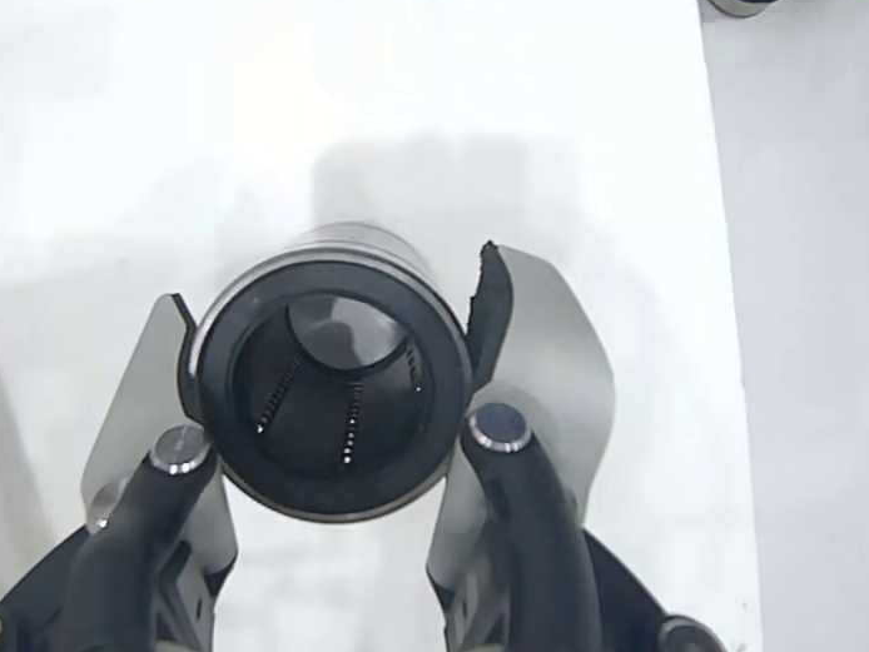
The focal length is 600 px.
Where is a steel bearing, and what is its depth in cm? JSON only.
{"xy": [331, 412], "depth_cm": 12.8}
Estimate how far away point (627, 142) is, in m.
0.155
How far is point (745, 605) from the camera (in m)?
0.176
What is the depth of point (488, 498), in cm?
8.0
